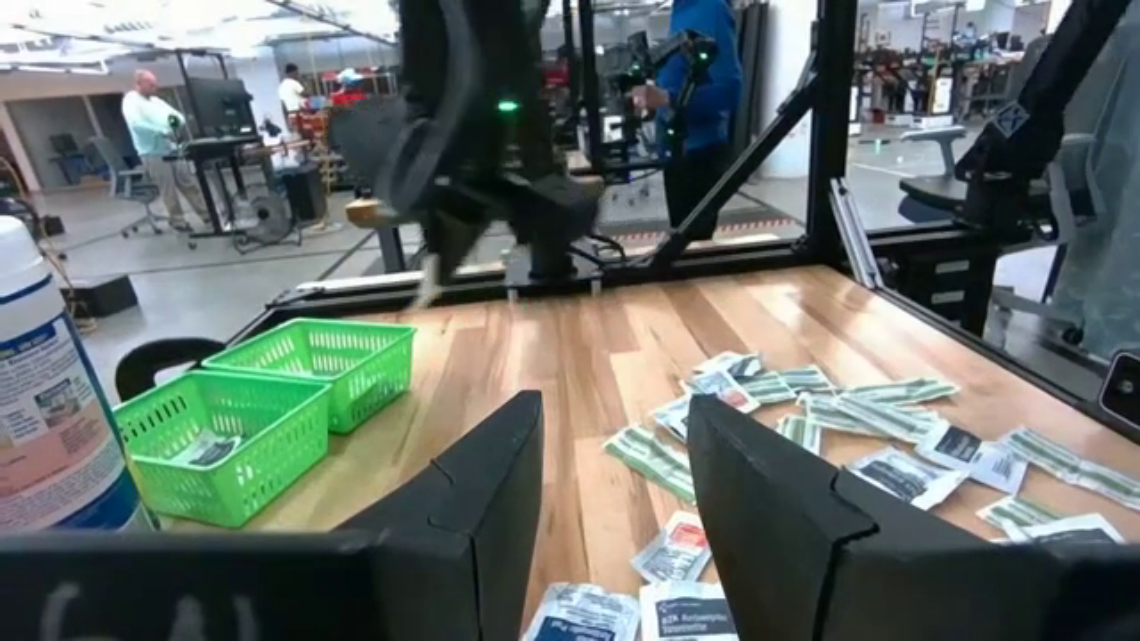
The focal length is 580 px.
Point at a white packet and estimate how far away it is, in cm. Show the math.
Location: (583, 613)
Edges: (537, 611), (638, 611)
Apparent size = 638 - 537 = 101 px
Physical size: about 5.2 cm
Distance = focal length * physical size / apparent size = 580 * 5.2 / 101 = 29.9 cm
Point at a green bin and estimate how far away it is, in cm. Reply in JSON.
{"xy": [294, 344], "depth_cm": 58.3}
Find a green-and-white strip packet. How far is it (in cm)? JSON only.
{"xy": [643, 453], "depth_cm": 41.5}
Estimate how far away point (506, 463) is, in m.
0.07
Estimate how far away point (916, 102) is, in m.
4.27
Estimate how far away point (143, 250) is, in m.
5.06
